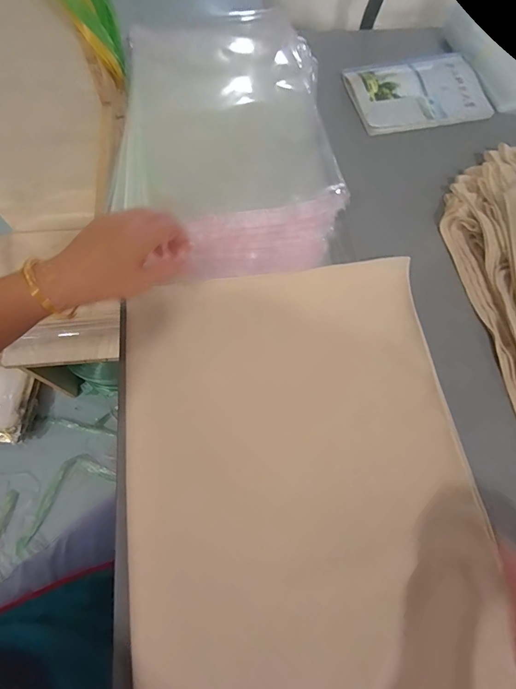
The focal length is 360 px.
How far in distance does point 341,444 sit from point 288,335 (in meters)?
0.137

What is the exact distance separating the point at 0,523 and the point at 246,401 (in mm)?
941

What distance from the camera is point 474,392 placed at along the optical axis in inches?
18.49

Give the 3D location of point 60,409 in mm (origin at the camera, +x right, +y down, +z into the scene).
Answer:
(-581, 192, 1052)

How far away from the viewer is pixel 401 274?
44.2cm

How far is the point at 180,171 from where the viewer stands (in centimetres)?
51.0

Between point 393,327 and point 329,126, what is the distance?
0.331m

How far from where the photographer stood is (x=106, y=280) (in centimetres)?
33.1

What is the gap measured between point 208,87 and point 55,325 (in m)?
0.543

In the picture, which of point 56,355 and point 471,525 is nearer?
point 471,525

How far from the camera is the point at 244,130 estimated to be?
1.782ft

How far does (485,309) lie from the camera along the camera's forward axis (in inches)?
17.46

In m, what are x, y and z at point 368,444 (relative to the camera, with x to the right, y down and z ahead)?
(0.120, 0.109, 0.389)

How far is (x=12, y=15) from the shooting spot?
489mm

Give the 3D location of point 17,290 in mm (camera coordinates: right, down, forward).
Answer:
(-208, -47, 309)

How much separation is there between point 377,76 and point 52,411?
3.650 ft

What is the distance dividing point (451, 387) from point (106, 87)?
67.1 cm

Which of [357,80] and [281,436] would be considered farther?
[357,80]

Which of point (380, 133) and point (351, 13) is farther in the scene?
point (351, 13)

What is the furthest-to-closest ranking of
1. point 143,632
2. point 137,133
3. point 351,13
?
point 351,13 > point 137,133 > point 143,632

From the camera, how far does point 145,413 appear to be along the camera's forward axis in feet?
1.236

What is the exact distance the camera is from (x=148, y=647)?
0.304 meters

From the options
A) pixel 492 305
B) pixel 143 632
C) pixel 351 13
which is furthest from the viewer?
pixel 351 13
